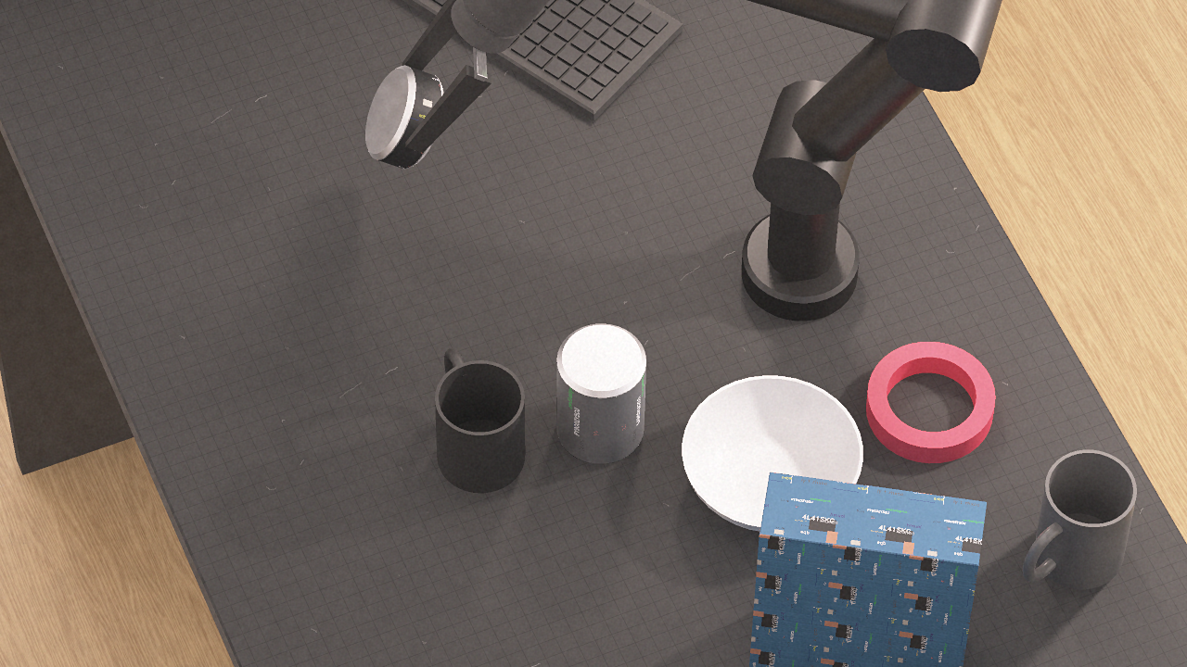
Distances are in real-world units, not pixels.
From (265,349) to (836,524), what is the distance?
0.60 metres

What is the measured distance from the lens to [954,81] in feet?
11.61

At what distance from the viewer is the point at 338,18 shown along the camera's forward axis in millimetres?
4043

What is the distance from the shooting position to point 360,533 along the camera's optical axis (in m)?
3.74

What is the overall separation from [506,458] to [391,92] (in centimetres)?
35.0

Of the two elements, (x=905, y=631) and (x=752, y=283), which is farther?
(x=752, y=283)

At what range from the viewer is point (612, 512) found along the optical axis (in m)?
3.75

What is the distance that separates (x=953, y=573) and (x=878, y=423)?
30.6 cm

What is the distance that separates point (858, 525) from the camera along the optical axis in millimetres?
3499

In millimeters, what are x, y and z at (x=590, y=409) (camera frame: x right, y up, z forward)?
(-3, -63, 3706)

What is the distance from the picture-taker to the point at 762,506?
147.70 inches

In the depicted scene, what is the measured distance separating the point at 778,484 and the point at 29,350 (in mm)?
1246

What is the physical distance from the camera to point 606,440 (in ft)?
12.28

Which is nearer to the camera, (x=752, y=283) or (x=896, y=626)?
(x=896, y=626)

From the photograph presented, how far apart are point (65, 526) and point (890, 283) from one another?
1.16 meters

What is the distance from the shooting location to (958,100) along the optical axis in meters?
5.00

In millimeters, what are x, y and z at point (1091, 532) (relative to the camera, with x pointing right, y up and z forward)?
(404, -161, 3639)

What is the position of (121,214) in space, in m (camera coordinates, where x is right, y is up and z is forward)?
(-0.413, 0.104, 3.919)

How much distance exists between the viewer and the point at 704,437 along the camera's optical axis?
3.77 meters

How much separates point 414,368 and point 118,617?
0.89 m
